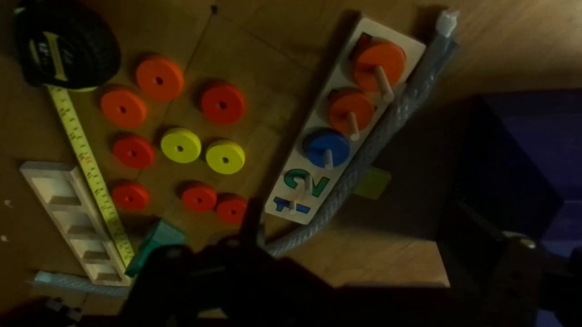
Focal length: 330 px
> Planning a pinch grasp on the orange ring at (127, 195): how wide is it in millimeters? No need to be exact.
39 millimeters.
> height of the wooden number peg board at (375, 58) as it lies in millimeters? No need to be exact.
55 millimeters.
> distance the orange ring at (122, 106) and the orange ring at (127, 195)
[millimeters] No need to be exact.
113 millimeters.
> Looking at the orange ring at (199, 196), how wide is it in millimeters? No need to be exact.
35 millimeters.
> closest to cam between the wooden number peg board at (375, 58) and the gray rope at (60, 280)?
The wooden number peg board.
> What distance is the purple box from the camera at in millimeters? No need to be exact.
214 millimeters.
